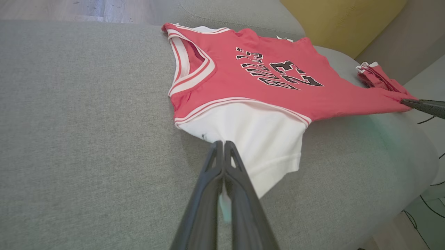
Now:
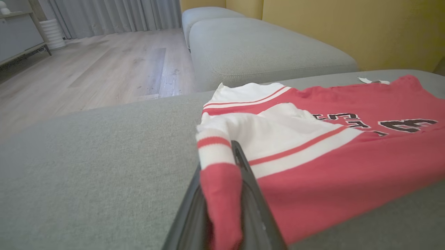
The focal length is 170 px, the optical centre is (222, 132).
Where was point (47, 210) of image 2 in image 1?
[40, 110]
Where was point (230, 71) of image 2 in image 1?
[198, 11]
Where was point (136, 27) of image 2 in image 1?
out of view
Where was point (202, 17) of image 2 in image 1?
out of view
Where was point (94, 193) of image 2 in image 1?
[86, 100]
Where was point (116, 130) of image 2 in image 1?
[89, 47]
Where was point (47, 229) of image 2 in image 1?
[47, 123]
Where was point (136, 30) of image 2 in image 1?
out of view
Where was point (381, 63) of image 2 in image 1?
[322, 41]
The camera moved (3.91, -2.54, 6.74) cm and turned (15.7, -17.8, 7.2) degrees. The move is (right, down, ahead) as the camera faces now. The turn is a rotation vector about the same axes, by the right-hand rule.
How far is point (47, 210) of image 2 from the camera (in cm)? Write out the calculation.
Same point in image 1: (40, 110)
Lens distortion: too large to triangulate
Estimated depth ≈ 15.8 cm
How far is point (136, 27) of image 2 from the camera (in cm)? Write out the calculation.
Same point in image 1: out of view, so can't triangulate
Estimated depth ≈ 294.3 cm
